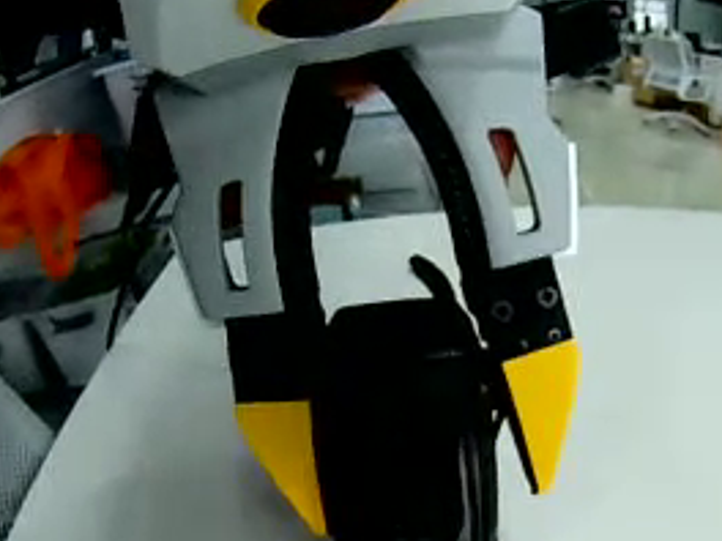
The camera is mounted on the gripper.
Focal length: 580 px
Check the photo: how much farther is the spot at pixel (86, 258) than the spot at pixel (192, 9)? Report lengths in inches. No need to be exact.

It's 50 in deeper.

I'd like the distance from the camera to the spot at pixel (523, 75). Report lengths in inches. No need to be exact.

5 in, roughly.

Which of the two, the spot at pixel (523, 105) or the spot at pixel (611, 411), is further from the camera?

Probably the spot at pixel (611, 411).

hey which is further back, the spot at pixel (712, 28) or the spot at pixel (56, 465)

The spot at pixel (712, 28) is deeper.

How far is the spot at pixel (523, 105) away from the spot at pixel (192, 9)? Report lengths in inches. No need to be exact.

Around 3 in.

